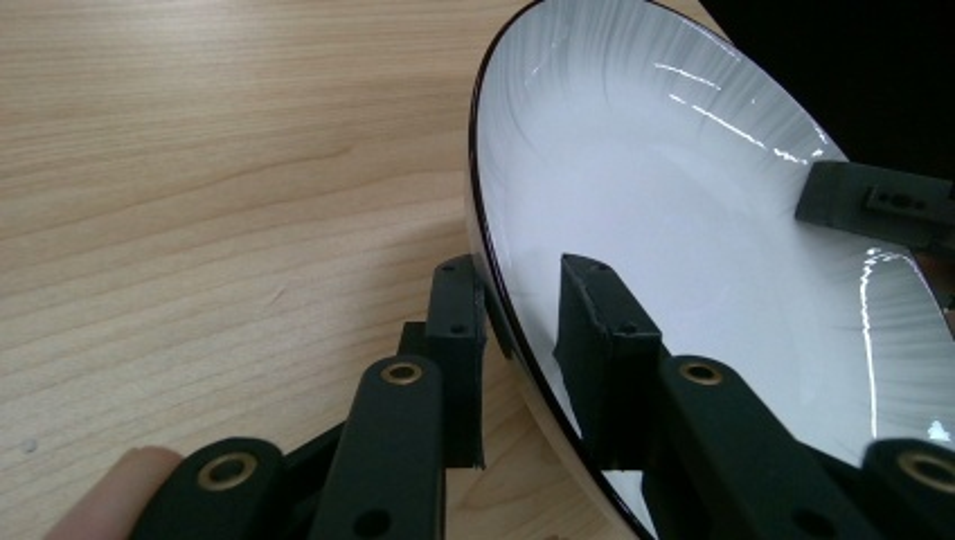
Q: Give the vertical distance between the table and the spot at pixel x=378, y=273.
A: 0.0 cm
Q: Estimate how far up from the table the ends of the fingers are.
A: 6.0 cm
